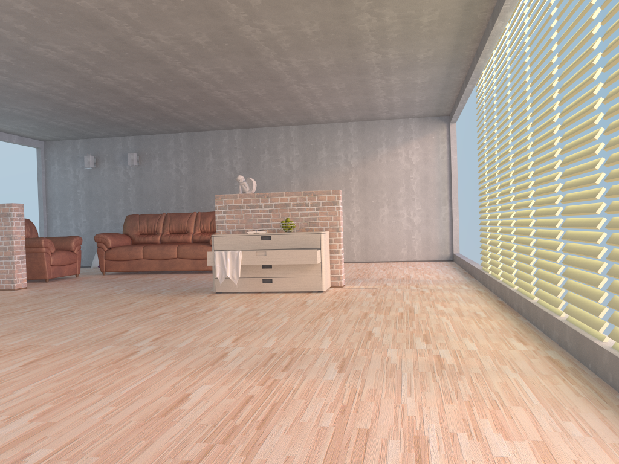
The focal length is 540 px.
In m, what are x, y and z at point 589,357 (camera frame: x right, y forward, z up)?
(1.25, 2.38, -0.56)

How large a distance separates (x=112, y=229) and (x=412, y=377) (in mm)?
8952

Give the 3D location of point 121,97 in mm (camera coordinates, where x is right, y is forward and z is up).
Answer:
(-2515, 7182, 1802)

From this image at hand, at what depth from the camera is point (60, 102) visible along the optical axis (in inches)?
289

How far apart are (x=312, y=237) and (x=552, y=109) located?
112 inches

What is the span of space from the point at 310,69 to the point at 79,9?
8.62ft

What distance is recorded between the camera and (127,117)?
8.46 meters

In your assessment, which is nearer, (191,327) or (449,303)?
(191,327)

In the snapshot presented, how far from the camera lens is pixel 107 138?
10205 millimetres

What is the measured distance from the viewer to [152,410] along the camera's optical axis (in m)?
2.02

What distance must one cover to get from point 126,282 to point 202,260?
1303mm

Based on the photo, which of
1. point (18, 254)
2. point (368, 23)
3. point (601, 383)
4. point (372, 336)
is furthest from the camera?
point (18, 254)

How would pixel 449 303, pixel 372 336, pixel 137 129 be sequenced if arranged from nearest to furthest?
pixel 372 336 → pixel 449 303 → pixel 137 129

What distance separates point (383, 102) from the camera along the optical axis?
7.93m

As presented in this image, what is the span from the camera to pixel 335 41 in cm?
525

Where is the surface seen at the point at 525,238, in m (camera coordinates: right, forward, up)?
(1.54, 3.82, -0.05)

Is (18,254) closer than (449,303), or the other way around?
(449,303)

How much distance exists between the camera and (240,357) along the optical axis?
2.80 m

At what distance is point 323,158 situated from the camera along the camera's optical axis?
9478 millimetres

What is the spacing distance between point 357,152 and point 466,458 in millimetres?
8114

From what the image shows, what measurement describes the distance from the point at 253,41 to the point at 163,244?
4.05 meters

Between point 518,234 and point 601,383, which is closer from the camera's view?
point 601,383

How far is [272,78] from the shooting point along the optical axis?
21.2 feet
